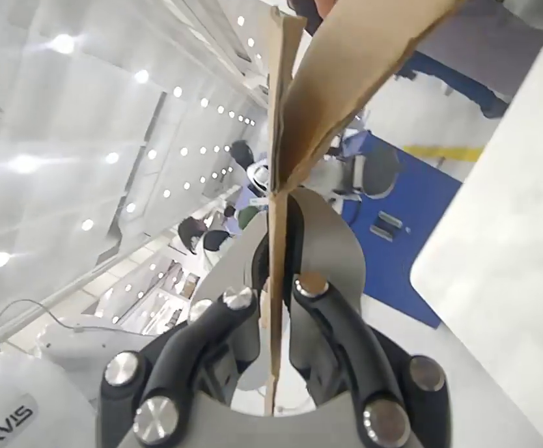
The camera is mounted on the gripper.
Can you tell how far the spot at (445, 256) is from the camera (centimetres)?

The depth is 59.6 cm.

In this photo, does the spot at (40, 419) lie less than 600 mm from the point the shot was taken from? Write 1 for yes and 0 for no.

1

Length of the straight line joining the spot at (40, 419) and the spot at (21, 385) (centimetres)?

Straight line: 4.0 cm.

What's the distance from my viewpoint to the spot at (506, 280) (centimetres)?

Roughly 44.3 cm.

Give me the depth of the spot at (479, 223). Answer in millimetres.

It's about 551 mm away.

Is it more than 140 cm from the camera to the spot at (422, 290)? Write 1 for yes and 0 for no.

0

